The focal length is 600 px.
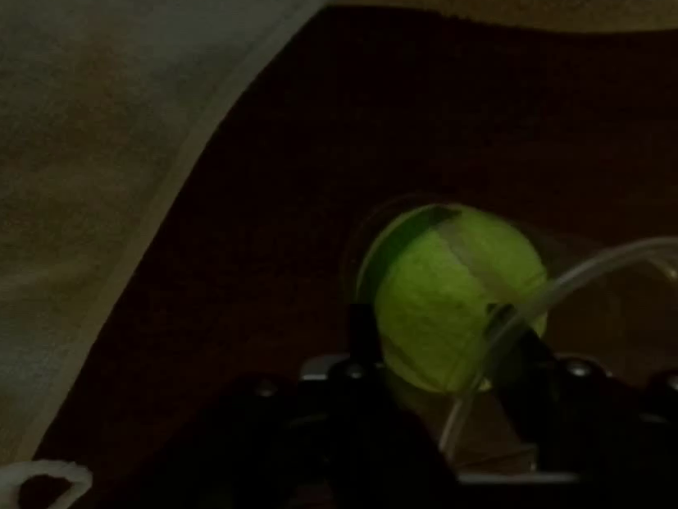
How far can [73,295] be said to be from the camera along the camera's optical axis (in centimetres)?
17.9

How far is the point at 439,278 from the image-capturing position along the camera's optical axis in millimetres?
178

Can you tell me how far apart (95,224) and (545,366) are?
12.9cm

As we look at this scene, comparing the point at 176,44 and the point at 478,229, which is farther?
the point at 478,229

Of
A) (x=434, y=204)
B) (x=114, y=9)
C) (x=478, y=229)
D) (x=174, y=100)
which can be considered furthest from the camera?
(x=434, y=204)

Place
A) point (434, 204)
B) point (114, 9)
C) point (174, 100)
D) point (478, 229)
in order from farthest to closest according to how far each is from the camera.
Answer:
point (434, 204) > point (478, 229) > point (174, 100) > point (114, 9)

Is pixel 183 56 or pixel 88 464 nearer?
pixel 183 56

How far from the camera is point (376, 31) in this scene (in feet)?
0.63

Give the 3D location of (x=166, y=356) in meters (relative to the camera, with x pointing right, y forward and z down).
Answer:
(-0.060, 0.209, 0.036)

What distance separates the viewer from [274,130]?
0.628 ft

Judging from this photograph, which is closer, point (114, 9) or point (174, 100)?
point (114, 9)

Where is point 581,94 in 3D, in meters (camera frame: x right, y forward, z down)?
(0.093, 0.233, -0.061)

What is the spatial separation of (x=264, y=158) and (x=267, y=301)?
0.174 feet

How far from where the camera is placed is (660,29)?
218 millimetres

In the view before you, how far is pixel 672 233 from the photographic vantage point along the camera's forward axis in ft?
0.95

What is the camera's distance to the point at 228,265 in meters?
0.20

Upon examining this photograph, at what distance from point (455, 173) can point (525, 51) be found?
0.05 meters

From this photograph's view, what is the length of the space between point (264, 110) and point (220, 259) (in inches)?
2.02

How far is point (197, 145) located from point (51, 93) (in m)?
0.04

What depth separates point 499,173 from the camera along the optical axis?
0.766 ft

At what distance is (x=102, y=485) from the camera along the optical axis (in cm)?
21.8

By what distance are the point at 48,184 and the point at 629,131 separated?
0.22m

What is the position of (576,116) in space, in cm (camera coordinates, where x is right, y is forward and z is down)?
(9.2, 23.6, -5.3)
